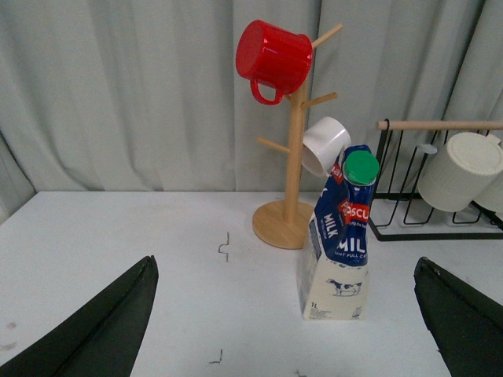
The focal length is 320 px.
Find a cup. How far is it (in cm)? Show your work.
Pixel: (273, 55)
Opposite edges: (258, 101), (282, 29)
Size in the image = sqrt((282 - 258)^2 + (101 - 29)^2) = 76 px
True size: about 8.3 cm
Distance from the camera = focal length * true size / size in the image = 320 * 8.3 / 76 = 34.9 cm
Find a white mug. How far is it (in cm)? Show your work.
Pixel: (467, 164)
Opposite edges: (440, 150), (482, 190)
Size in the image = sqrt((482 - 440)^2 + (190 - 150)^2) = 58 px
True size: about 7.8 cm
Distance from the camera = focal length * true size / size in the image = 320 * 7.8 / 58 = 43.0 cm
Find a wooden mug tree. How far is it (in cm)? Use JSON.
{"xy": [280, 221], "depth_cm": 52.5}
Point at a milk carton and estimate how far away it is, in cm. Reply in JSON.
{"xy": [332, 275], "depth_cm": 31.8}
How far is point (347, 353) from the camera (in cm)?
34.1
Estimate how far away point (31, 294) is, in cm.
40.9
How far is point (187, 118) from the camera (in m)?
0.52
